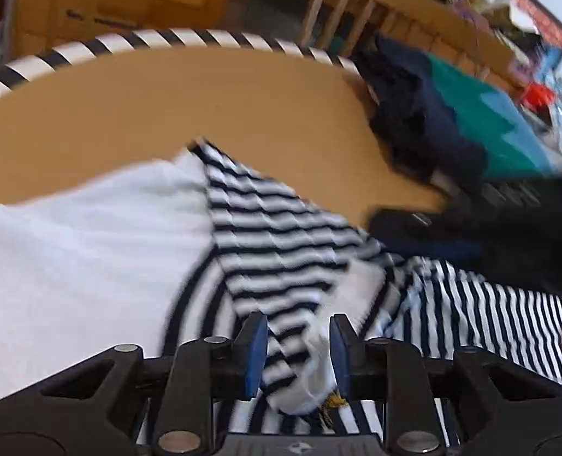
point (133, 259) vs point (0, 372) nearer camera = point (0, 372)
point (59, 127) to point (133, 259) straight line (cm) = 10.9
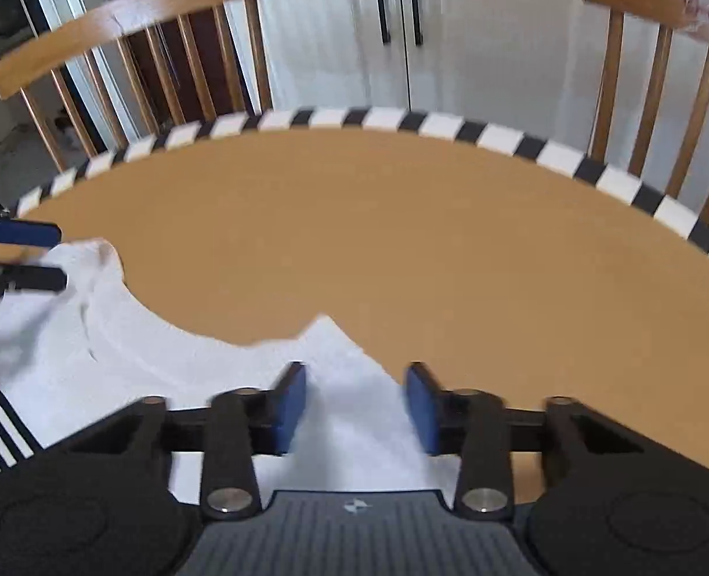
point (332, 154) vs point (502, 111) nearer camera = point (332, 154)
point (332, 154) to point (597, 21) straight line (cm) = 72.1
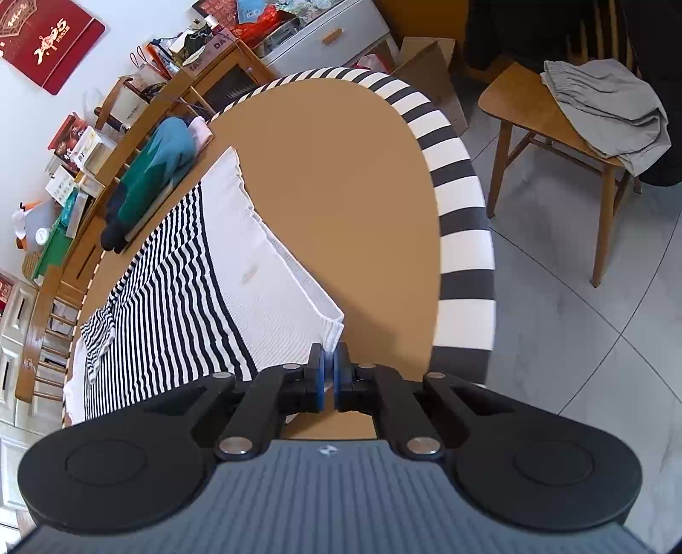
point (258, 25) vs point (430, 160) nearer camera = point (430, 160)
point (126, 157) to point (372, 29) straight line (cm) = 109.4
